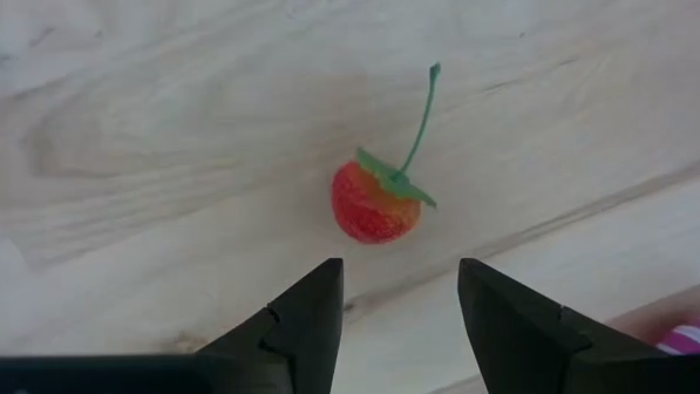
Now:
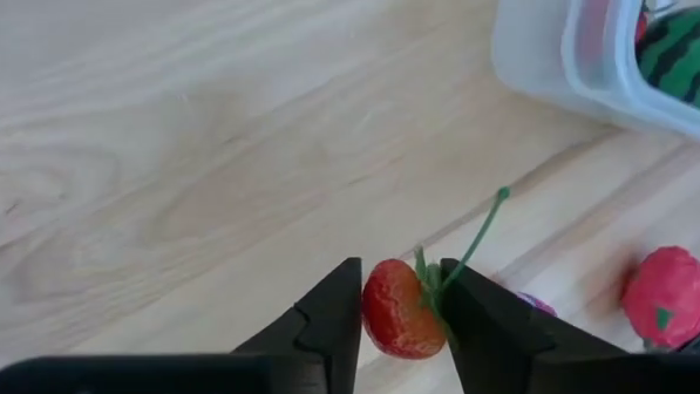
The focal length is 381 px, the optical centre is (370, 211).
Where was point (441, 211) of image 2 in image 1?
[631, 157]
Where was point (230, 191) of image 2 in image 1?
[317, 65]
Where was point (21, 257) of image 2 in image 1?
[43, 112]
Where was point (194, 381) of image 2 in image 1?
on the gripper
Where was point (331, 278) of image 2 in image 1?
on the gripper
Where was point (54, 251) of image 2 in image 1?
[82, 112]
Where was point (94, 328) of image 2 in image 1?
[118, 232]
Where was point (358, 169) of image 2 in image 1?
[510, 63]
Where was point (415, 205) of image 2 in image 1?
[591, 140]
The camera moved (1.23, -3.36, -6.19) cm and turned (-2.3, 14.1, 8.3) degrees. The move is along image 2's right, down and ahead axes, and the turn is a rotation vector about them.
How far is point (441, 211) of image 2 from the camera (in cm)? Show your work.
Same point in image 1: (631, 157)
Lens distortion: small
Without the rotation = (631, 157) rotated by (2.3, -14.1, -8.3) degrees = (503, 122)
Shift in y = 122 - 211 = -89 px
Pixels from centre = 122 - 211 = -89 px
Depth = (focal length * move down - pixels from centre * move ahead) / shift = (381 * (-3.36) - (-89) * (-6.19)) / (-89) = (-1280.16 - 550.91) / (-89) = -1831.07 / (-89) = 20.6 cm
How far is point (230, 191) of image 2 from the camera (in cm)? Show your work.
Same point in image 1: (317, 65)
Lens distortion: small
Without the rotation = (317, 65) rotated by (2.3, -14.1, -8.3) degrees = (190, 52)
Shift in y = 52 - 191 = -139 px
Pixels from centre = 52 - 211 = -159 px
Depth = (focal length * move down - pixels from centre * move ahead) / shift = (381 * (-3.36) - (-159) * (-6.19)) / (-139) = (-1280.16 - 984.21) / (-139) = -2264.37 / (-139) = 16.3 cm
